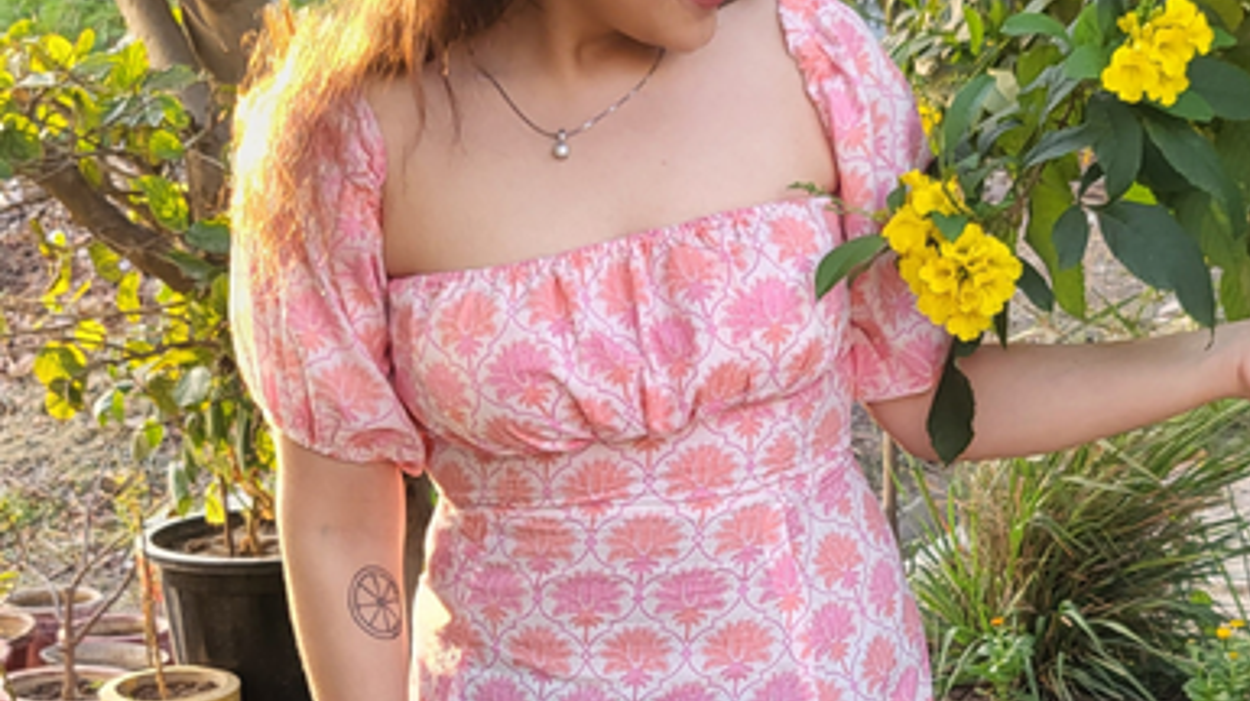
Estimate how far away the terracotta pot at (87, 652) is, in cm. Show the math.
Endpoints: (40, 652), (146, 652)
Actual size ≈ 20.3 cm
Apparent size = 146 - 40 = 106 px
Focal length ≈ 2010 px
Distance = focal length * actual size / apparent size = 2010 * 20.3 / 106 = 384.9 cm
